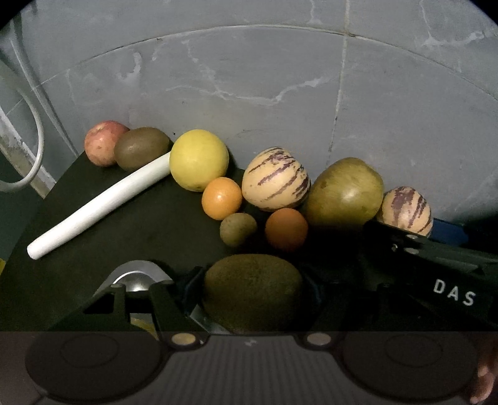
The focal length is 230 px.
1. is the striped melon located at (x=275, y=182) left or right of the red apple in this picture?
right
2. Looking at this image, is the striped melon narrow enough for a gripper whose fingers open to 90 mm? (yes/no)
yes
